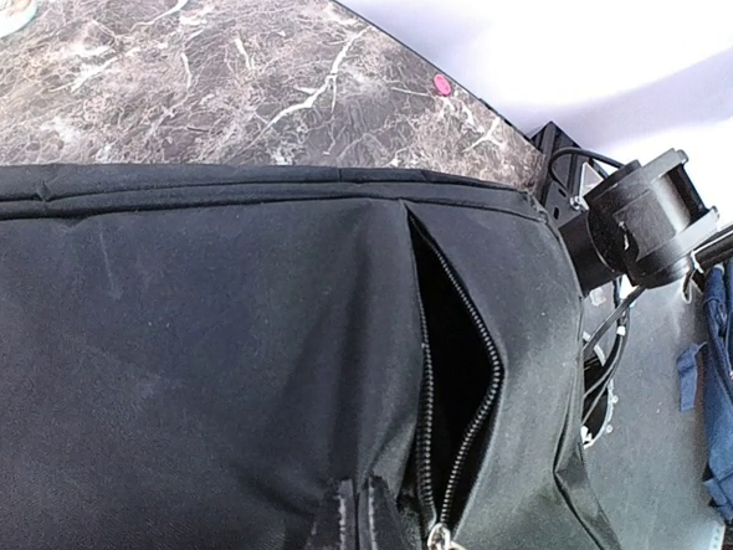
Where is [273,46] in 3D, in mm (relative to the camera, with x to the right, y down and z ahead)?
(-80, -201, 331)

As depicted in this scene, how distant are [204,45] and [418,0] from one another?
26.2 centimetres

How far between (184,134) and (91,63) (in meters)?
0.109

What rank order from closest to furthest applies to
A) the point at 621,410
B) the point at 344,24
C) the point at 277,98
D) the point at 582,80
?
the point at 277,98 → the point at 621,410 → the point at 344,24 → the point at 582,80

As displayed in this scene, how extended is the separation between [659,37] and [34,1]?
2.001 ft

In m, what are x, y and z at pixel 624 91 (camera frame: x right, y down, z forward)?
(0.307, -0.215, 0.409)

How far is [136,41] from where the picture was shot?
27.6 cm

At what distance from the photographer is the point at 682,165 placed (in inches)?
9.20

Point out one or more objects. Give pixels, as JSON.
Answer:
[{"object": "unzipped pocket", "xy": [459, 366]}]

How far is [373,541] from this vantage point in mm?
66

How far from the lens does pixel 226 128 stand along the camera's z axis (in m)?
0.281

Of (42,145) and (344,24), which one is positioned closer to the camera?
(42,145)

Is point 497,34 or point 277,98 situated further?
point 497,34

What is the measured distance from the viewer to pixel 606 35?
0.364 m

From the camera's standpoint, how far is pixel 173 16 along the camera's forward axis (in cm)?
30.0

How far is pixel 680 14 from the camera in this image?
30.4 centimetres

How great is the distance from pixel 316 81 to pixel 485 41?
0.234 meters

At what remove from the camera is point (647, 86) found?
1.274 feet
